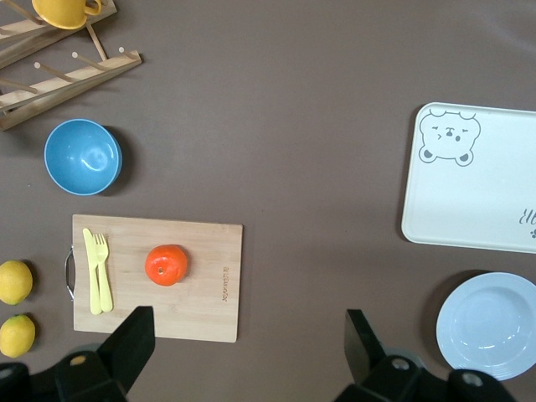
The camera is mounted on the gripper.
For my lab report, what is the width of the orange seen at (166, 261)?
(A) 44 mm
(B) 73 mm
B
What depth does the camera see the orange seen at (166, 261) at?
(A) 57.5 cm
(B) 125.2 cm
A
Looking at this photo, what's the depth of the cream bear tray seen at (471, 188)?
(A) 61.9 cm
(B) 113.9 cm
A
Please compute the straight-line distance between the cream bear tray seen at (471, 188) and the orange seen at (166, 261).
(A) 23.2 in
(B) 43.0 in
A
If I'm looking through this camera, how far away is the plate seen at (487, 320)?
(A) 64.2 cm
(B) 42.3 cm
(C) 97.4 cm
A
